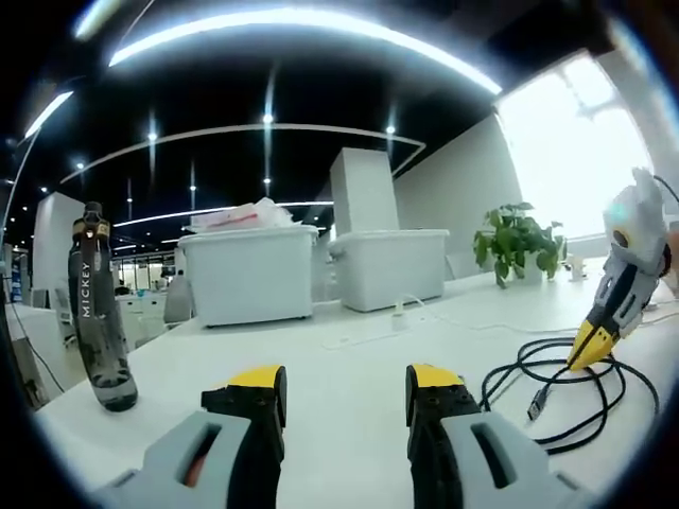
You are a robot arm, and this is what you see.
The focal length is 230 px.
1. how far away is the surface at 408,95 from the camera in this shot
2.170 metres
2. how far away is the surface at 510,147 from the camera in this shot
1.869 metres
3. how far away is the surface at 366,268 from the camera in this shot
0.665 metres
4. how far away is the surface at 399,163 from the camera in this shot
4.002 metres
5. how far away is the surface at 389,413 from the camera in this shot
0.176 metres
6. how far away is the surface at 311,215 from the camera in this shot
5.634 metres
